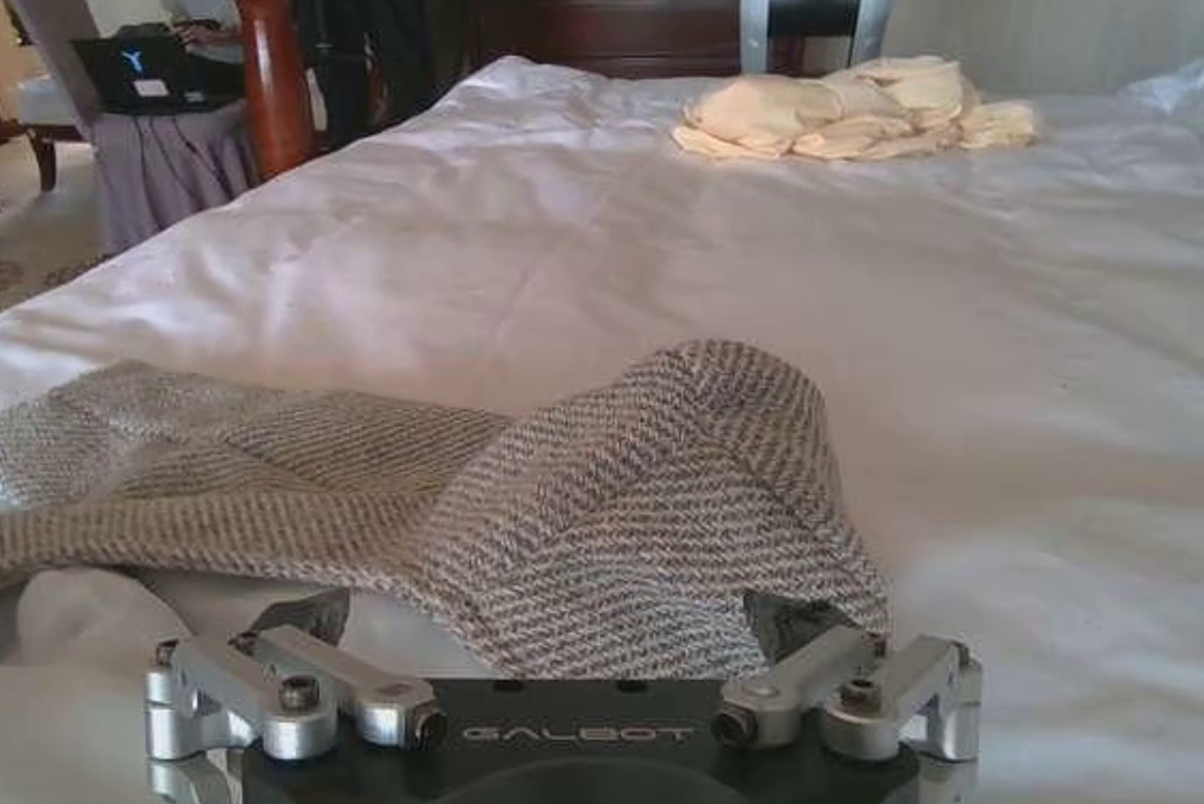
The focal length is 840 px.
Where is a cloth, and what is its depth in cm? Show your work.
Pixel: (888, 108)
Edges: (675, 131), (980, 99)
Apparent size = √((980 - 675)² + (131 - 99)²) = 307 px
Actual size ≈ 38.8 cm
Distance = focal length · actual size / apparent size = 840 · 38.8 / 307 = 106.2 cm
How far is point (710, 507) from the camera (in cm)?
26.0
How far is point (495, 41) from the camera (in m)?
3.017
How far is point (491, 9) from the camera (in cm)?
296.5
